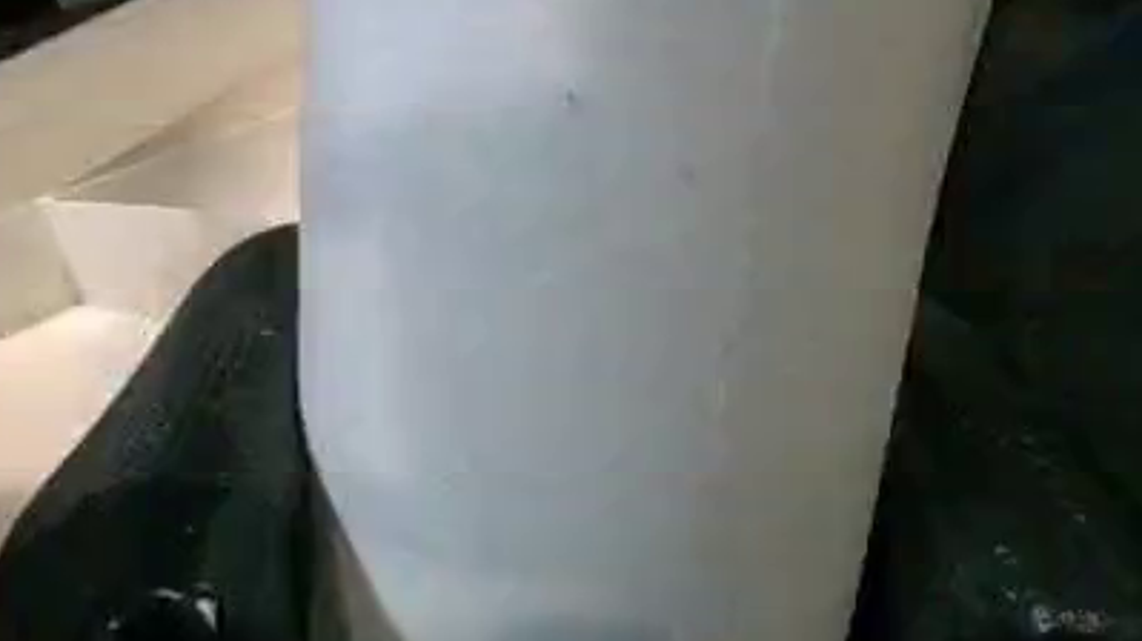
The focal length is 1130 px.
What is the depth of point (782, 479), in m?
0.068
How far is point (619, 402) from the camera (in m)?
0.064
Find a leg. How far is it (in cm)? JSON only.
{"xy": [639, 84], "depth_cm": 5.9}
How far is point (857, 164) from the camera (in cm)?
6.3
